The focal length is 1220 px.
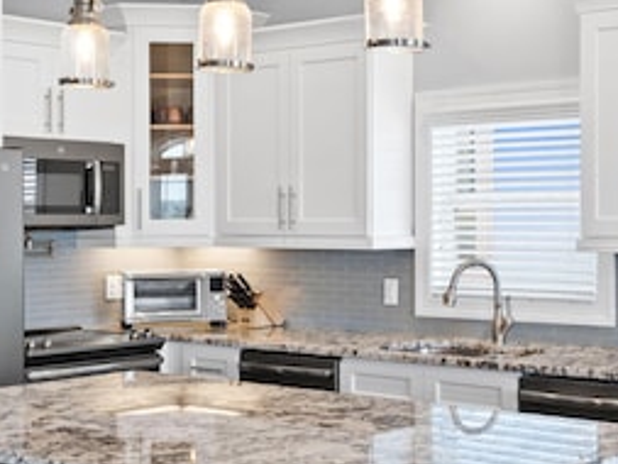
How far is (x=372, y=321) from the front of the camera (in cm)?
576

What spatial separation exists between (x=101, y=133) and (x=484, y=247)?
6.28ft

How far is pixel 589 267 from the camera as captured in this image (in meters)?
4.94

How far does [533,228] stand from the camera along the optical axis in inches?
203

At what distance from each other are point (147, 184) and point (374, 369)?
166cm

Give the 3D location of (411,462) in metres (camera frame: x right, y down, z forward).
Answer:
(0.22, 0.50, 2.60)

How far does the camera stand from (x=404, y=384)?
15.8 ft

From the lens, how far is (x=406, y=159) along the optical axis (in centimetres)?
555

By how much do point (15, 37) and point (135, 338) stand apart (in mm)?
1439

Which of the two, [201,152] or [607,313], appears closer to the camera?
[607,313]

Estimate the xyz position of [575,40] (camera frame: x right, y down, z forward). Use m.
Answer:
(1.10, -0.79, 4.97)

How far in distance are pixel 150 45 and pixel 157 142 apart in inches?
18.5

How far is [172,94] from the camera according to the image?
19.7 ft

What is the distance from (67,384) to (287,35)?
233cm

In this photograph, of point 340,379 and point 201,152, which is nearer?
point 340,379

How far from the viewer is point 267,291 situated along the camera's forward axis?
620cm

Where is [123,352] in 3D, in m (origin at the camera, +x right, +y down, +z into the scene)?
(-0.83, 0.55, 5.61)

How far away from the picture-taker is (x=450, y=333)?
214 inches

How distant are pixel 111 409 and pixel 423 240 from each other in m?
2.39

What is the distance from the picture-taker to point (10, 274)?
16.2ft
